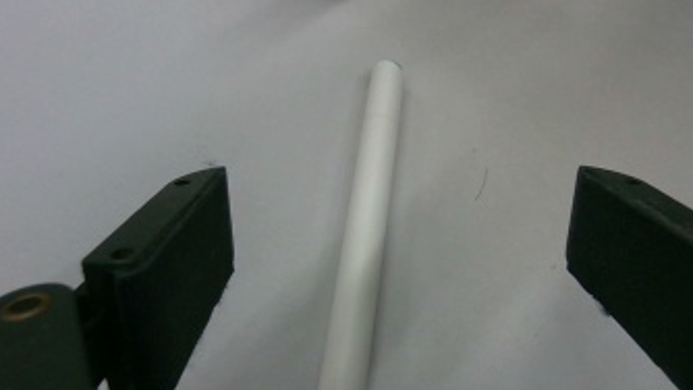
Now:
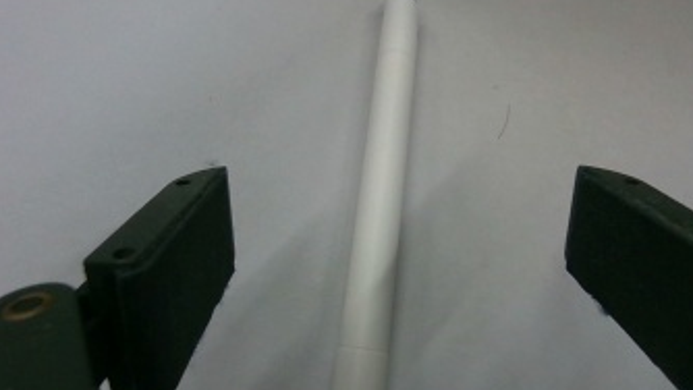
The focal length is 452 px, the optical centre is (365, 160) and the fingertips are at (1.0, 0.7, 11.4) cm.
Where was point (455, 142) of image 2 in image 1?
[435, 201]
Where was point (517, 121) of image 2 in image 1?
[495, 183]
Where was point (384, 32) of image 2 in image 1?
[371, 93]
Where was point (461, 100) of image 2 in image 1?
[442, 162]
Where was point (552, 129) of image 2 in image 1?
[528, 191]
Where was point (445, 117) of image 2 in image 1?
[426, 177]
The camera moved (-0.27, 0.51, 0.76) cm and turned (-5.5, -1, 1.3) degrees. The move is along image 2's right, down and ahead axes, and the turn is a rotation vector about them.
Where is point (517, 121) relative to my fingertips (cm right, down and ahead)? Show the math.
Same point in image 1: (495, 183)
Lens distortion: small
Without the rotation = (495, 183) rotated by (5.5, 1, -1.3) degrees = (504, 137)
Parallax in y = 137 - 121 = 16 px
Pixels from centre = 137 - 160 = -23 px
Depth = (focal length × move down - pixels from centre × move ahead) / parallax = (452 × 0.51 - (-23) × 0.76) / 16 = (230.52 - (-17.48)) / 16 = 248 / 16 = 15.5 cm
Right of the camera = (x - centre x) × depth / focal length = (517 - 365) × 15.5 / 452 = 5.2 cm
Down from the camera = (y - centre y) × depth / focal length = (121 - 160) × 15.5 / 452 = -1.3 cm
From the fingertips = (right, down, depth) - fingertips = (5.2, -1.3, 15.5) - (1.0, 0.7, 11.4) = (4.2, -2.0, 4.1) cm
Between the fingers? no
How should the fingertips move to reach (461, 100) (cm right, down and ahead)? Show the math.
Same point in image 1: (442, 162)
Lens distortion: small
Without the rotation = (442, 162) rotated by (5.5, 1, -1.3) degrees = (450, 117)
Parallax in y = 117 - 100 = 17 px
Pixels from centre = 117 - 160 = -43 px
Depth = (focal length × move down - pixels from centre × move ahead) / parallax = (452 × 0.51 - (-43) × 0.76) / 17 = (230.52 - (-32.68)) / 17 = 263.2 / 17 = 15.5 cm
Right of the camera = (x - centre x) × depth / focal length = (461 - 365) × 15.5 / 452 = 3.3 cm
Down from the camera = (y - centre y) × depth / focal length = (100 - 160) × 15.5 / 452 = -2.1 cm
From the fingertips = (right, down, depth) - fingertips = (3.3, -2.1, 15.5) - (1.0, 0.7, 11.4) = (2.3, -2.8, 4.1) cm
Between the fingers? no
